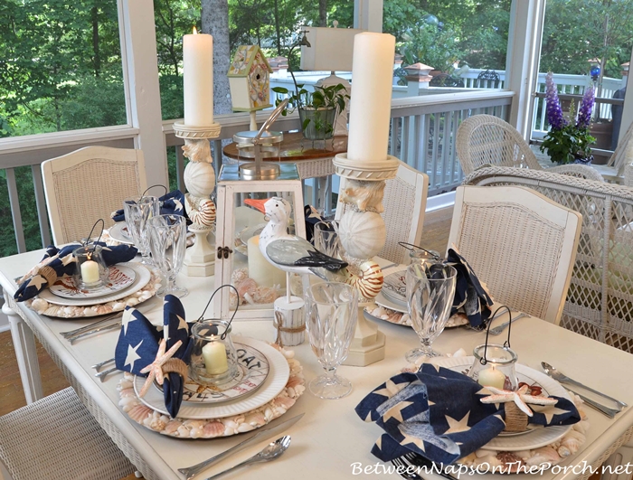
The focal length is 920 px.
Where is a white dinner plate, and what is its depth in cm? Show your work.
Position in the image: (235, 404)
Edges: (150, 408), (289, 371)
Size in the image = sqrt((289 - 150)^2 + (408 - 371)^2) = 144 px
Physical size: about 23.7 cm
Depth = focal length * physical size / size in the image = 920 * 23.7 / 144 = 151.4 cm
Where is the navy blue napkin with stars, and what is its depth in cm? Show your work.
Position in the image: (442, 416)
Edges: (357, 414), (578, 414)
Size in the image = 578 - 357 = 221 px
Physical size: about 34.0 cm
Depth = focal length * physical size / size in the image = 920 * 34.0 / 221 = 141.5 cm
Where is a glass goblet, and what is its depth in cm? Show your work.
Position in the image: (331, 334)
Edges: (329, 399), (332, 282)
Size in the image = sqrt((332 - 329)^2 + (399 - 282)^2) = 117 px
Physical size: about 19.5 cm
Depth = focal length * physical size / size in the image = 920 * 19.5 / 117 = 153.3 cm
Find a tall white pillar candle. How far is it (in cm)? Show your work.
Position in the image: (371, 97)
Edges: (366, 162), (374, 32)
Size in the image = sqrt((374 - 366)^2 + (162 - 32)^2) = 130 px
Physical size: about 22.7 cm
Depth = focal length * physical size / size in the image = 920 * 22.7 / 130 = 160.6 cm
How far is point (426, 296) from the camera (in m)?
1.64
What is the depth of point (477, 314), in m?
1.81
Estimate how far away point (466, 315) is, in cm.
184.6
